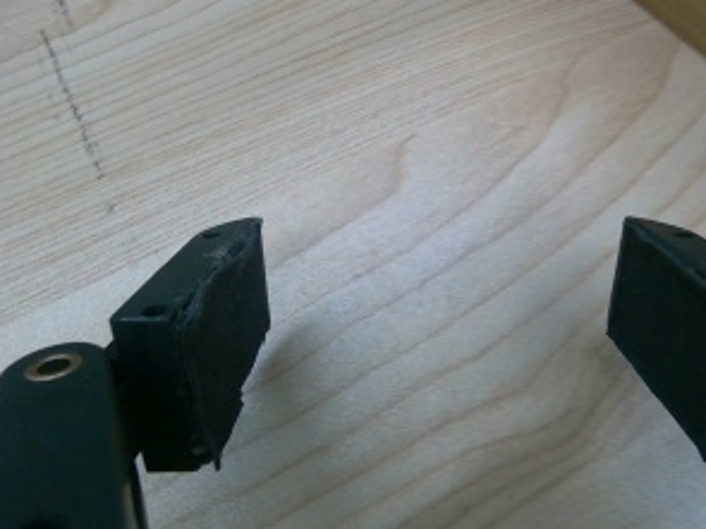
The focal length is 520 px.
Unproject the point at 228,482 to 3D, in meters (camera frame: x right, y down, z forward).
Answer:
(-0.022, 0.040, 0.097)

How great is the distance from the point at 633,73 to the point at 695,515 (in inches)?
4.33

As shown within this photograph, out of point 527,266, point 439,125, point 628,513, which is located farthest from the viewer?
point 439,125

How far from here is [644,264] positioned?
8.1 cm

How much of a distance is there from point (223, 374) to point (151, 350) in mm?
14

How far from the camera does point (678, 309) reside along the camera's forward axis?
7.4 cm

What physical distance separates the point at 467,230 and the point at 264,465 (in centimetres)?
6.5

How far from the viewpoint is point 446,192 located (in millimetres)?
122

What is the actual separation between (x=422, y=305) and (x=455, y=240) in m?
0.02

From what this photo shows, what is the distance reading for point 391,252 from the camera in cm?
11.6

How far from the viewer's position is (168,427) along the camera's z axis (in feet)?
0.23

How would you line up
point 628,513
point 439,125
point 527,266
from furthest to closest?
point 439,125 → point 527,266 → point 628,513

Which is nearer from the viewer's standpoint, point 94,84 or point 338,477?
point 338,477

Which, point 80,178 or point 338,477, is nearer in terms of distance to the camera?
point 338,477

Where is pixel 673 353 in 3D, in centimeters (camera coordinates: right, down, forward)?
(4.9, 1.4, 7.5)

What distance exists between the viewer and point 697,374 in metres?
0.07

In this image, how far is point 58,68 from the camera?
5.99 inches

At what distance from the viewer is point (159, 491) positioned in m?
0.10

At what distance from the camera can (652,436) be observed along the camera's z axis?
9.3 centimetres

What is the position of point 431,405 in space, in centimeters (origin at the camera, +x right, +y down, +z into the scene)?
(1.6, 2.7, 10.0)

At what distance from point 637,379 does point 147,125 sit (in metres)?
0.13

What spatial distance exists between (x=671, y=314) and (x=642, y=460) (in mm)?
33
